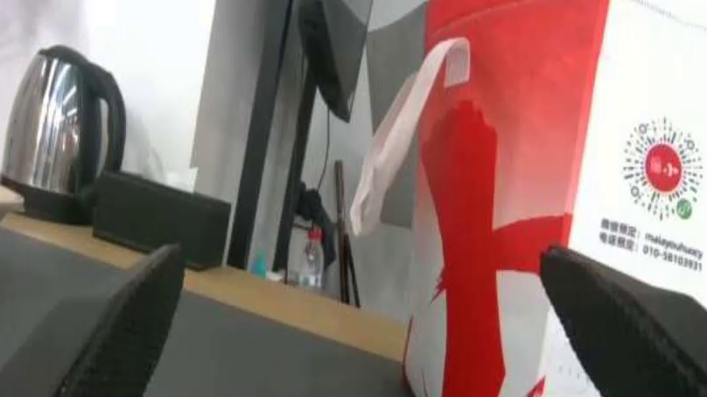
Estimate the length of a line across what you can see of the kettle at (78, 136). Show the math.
Physical size ≈ 20.1 cm
Edge pixels: (9, 123), (123, 146)
Size in the image = √((123 − 9)² + (146 − 123)²) = 116 px
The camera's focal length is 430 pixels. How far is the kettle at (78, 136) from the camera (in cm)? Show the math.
Depth = focal length × physical size / size in the image = 430 × 20.1 / 116 = 74.5 cm
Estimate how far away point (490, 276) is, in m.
0.323
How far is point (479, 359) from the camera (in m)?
0.330
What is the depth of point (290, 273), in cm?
147.6
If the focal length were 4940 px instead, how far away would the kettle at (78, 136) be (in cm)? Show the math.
Depth = focal length × physical size / size in the image = 4940 × 20.1 / 116 = 856.0 cm
